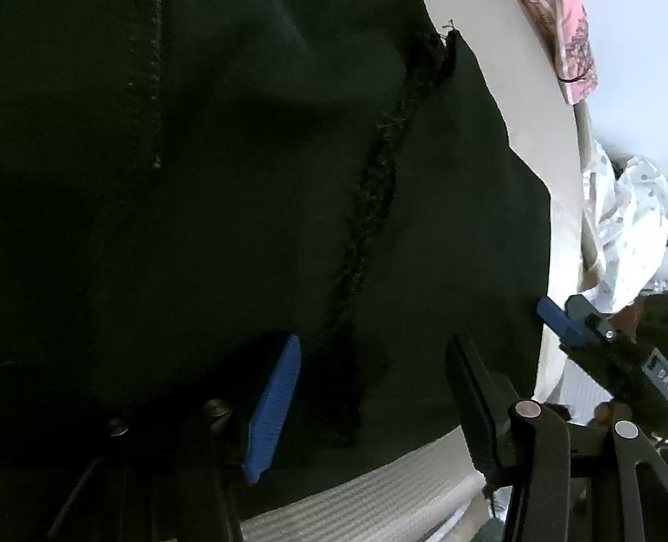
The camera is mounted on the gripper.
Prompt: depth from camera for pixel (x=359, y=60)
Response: 126 mm

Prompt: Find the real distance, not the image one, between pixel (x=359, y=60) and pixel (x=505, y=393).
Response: 134 mm

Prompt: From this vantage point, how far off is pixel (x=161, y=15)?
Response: 69 mm

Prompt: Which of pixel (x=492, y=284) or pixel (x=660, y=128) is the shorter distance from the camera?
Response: pixel (x=492, y=284)

